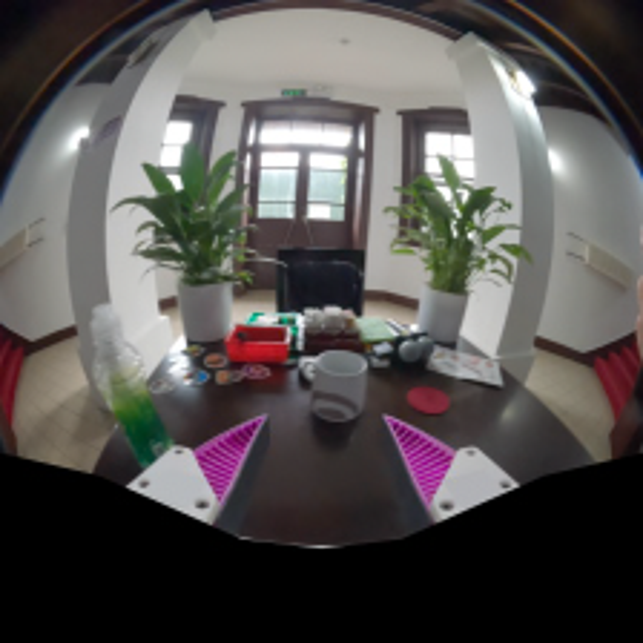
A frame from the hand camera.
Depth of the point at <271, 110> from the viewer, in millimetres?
2572

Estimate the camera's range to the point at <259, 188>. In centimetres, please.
322.8

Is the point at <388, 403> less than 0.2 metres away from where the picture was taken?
no

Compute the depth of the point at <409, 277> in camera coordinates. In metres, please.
3.364

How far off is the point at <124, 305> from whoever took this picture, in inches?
40.5

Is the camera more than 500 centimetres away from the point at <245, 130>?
no

